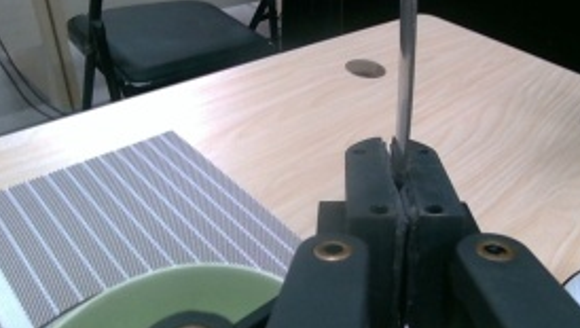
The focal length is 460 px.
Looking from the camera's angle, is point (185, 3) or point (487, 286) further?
point (185, 3)

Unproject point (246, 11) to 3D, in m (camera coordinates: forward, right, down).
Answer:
(1.867, -0.170, -0.617)

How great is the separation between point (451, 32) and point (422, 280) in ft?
2.164

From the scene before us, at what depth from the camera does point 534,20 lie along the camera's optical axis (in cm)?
107.9

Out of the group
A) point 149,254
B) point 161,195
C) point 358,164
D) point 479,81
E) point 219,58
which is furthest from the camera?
point 219,58

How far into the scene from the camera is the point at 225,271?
0.207m

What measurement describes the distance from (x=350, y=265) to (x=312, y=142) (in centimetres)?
34.9

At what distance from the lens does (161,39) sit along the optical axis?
1.083 meters

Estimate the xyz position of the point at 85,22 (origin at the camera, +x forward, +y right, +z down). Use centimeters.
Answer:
(112.6, -47.5, -33.5)

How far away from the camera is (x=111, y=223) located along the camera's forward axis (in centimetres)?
32.5

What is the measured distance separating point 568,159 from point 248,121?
0.311 metres

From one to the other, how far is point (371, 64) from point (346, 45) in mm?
58

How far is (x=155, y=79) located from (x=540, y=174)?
2.628 ft

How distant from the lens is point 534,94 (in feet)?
1.717

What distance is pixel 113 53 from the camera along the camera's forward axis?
3.337 ft

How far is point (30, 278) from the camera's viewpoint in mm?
289

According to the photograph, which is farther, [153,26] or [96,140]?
[153,26]

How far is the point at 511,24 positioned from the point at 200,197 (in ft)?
3.602

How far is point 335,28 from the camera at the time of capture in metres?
1.687

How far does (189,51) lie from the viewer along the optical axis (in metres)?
1.046

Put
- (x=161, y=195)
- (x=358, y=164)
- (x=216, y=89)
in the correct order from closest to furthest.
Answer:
(x=358, y=164)
(x=161, y=195)
(x=216, y=89)

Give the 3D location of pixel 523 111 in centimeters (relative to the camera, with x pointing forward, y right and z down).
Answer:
(48.7, 26.3, -5.9)
